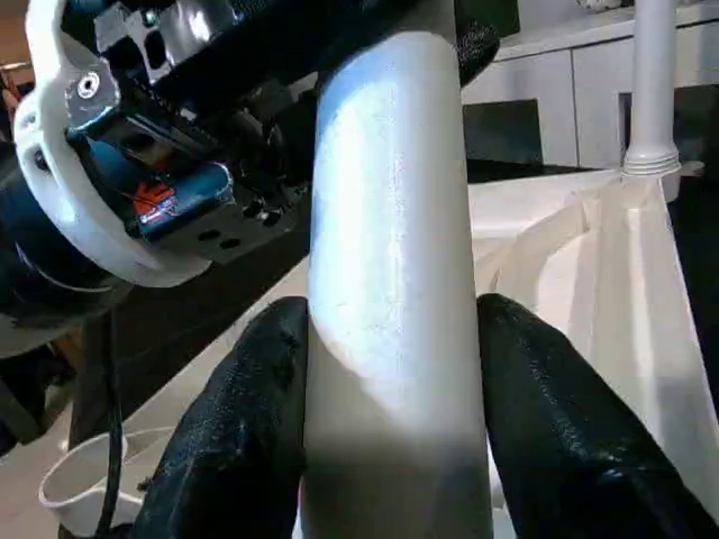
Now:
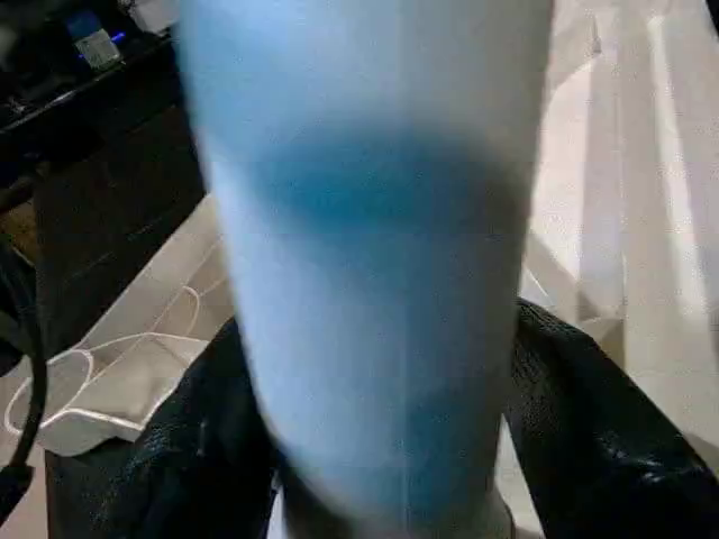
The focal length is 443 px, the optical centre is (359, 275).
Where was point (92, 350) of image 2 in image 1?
[128, 436]
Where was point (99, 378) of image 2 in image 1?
[128, 459]
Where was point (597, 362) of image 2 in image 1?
on the gripper
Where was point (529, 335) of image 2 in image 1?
on the gripper
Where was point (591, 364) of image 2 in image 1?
on the gripper
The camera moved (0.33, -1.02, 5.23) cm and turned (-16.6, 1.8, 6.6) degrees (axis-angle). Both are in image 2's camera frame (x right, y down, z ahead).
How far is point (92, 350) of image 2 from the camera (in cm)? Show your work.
Same point in image 1: (128, 436)
Lens distortion: small
Without the rotation = (128, 436) rotated by (16.6, -1.8, -6.6) degrees = (138, 327)
Parallax in x = 138 - 92 = 46 px
Pixels from centre = 138 - 359 = -221 px
Depth = (focal length × move right - pixels from centre × move ahead) / parallax = (443 × 0.33 - (-221) × 5.23) / 46 = (146.19 - (-1155.83)) / 46 = 1302.02 / 46 = 28.3 cm
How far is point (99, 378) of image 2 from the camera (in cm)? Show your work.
Same point in image 1: (128, 459)
Lens distortion: small
Without the rotation = (128, 459) rotated by (16.6, -1.8, -6.6) degrees = (144, 347)
Parallax in x = 144 - 99 = 45 px
Pixels from centre = 144 - 359 = -215 px
Depth = (focal length × move right - pixels from centre × move ahead) / parallax = (443 × 0.33 - (-215) × 5.23) / 45 = (146.19 - (-1124.45)) / 45 = 1270.64 / 45 = 28.2 cm
